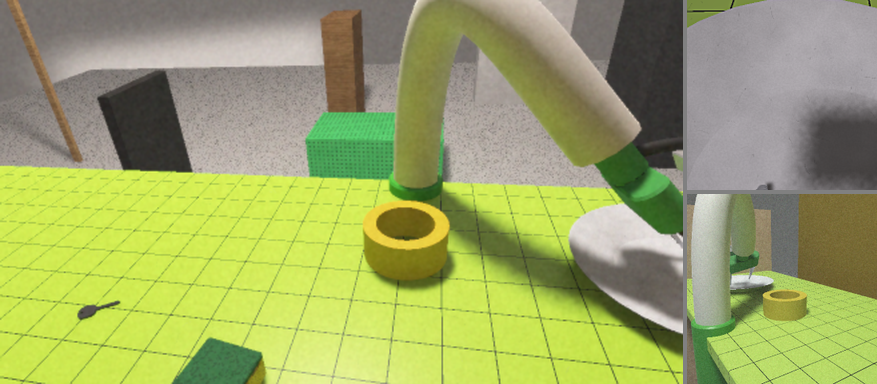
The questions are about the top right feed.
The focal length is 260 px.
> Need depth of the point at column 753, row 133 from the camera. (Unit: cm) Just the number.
13.1
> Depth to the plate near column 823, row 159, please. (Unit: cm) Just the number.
12.4
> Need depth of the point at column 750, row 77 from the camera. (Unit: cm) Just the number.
14.3
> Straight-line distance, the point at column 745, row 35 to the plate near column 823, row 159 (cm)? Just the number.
8.0
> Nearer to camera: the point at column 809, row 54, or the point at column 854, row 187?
point at column 854, row 187
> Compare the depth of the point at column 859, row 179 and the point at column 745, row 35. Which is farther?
point at column 745, row 35
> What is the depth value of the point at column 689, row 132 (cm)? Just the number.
12.8
